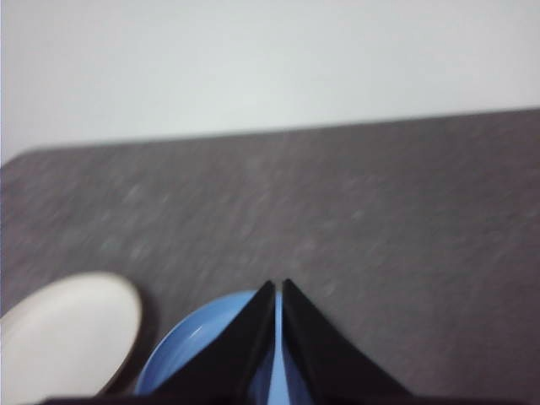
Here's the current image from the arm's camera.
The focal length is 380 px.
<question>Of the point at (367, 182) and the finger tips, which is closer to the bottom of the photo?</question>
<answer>the finger tips</answer>
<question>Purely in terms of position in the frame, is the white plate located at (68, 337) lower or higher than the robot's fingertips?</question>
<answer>lower</answer>
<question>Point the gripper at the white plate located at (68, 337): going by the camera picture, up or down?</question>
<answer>down</answer>
